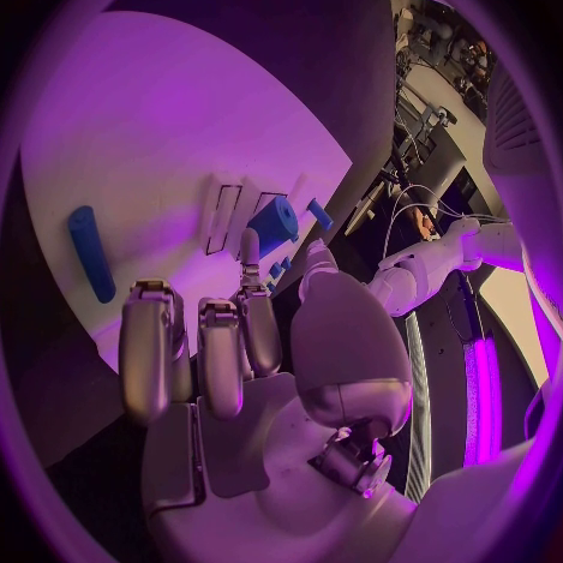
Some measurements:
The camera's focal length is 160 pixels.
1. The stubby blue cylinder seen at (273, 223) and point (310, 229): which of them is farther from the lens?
point (310, 229)
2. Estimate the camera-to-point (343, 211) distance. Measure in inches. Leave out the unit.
20.1
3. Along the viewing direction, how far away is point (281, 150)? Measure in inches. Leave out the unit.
5.1
